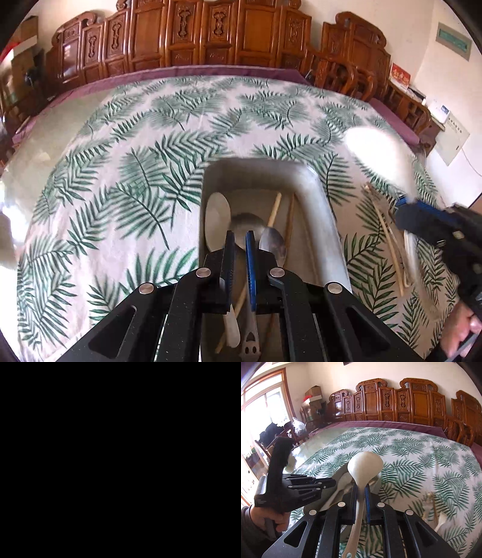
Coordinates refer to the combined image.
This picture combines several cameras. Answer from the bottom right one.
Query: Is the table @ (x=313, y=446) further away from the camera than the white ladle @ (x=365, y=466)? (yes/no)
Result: yes
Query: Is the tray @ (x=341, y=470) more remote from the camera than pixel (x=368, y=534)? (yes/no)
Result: yes
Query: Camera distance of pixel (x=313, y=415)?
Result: That's 152.6 cm.
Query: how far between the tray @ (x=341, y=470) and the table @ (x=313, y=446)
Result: roughly 47.1 cm
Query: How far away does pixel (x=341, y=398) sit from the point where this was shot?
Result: The camera is 137.1 cm from pixel (x=341, y=398).
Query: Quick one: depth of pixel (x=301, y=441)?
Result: Its depth is about 142.1 cm.
